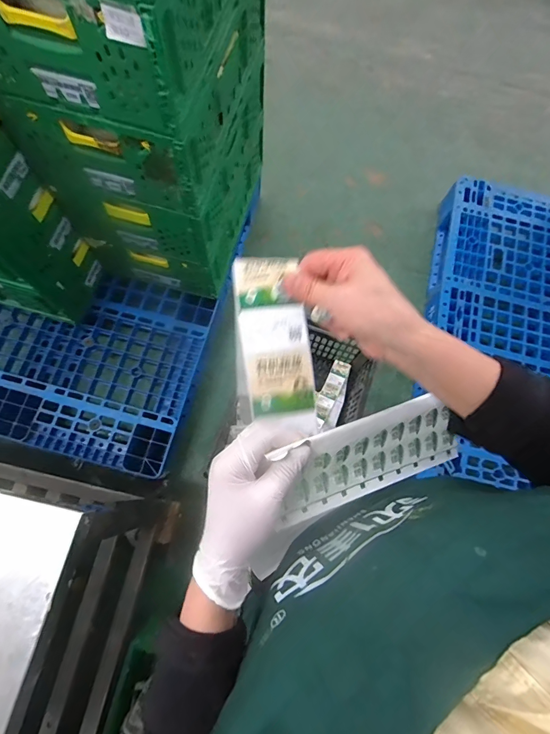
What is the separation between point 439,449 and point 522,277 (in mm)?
1347

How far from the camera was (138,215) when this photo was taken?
0.973m

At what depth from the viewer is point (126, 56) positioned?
58.4cm

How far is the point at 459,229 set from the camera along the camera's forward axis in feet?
4.881

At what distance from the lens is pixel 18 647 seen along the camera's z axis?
18.25 inches

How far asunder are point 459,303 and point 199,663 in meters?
1.377

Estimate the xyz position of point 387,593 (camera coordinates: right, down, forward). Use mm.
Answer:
(67, 134, 228)

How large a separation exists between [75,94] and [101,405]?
847 millimetres

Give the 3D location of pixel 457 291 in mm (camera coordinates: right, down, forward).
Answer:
(661, -274, 1403)

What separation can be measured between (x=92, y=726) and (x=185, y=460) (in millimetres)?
724

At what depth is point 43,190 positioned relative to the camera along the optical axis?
952 mm

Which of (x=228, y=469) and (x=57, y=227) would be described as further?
(x=57, y=227)

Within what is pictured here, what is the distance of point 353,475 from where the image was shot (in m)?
0.366

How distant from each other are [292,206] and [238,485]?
4.831ft

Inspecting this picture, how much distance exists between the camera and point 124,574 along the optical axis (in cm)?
109.3

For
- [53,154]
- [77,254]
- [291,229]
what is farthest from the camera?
[291,229]

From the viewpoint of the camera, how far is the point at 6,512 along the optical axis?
504 millimetres

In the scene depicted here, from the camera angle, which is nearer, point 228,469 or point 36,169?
point 228,469

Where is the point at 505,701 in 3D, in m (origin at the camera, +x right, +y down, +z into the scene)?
(0.102, 0.148, 0.172)

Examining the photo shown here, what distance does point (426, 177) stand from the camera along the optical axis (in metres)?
1.763

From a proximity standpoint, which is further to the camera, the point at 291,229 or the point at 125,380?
the point at 291,229

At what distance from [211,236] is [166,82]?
1.536ft

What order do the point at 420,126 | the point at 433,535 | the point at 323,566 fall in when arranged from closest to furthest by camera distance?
the point at 433,535 → the point at 323,566 → the point at 420,126
